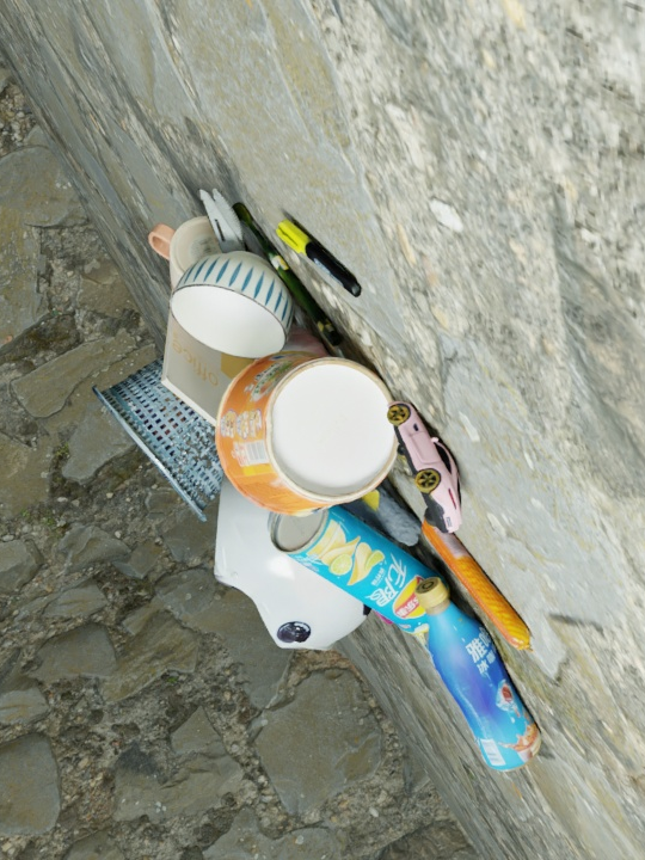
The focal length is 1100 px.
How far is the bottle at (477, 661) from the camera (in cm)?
111.0
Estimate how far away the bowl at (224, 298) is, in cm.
103.5
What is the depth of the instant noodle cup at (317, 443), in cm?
94.7
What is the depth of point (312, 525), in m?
1.16
